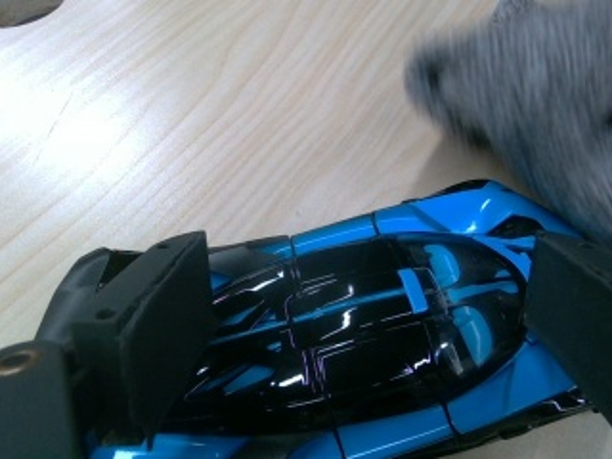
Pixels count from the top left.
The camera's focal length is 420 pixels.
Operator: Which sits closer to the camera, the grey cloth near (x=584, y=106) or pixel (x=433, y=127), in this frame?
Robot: grey cloth near (x=584, y=106)
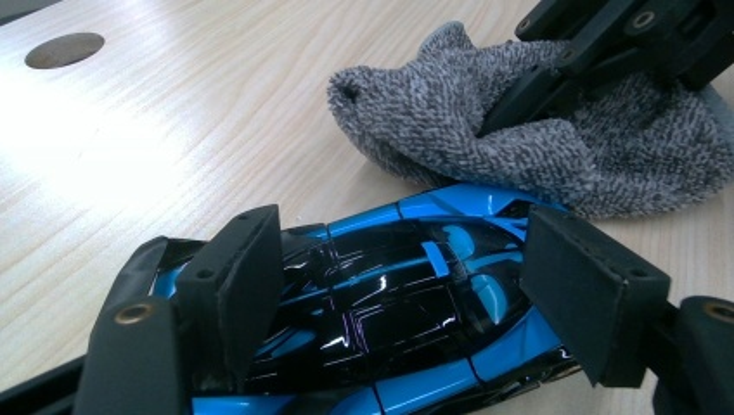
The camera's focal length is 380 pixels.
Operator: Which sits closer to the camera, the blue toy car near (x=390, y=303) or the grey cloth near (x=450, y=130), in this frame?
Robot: blue toy car
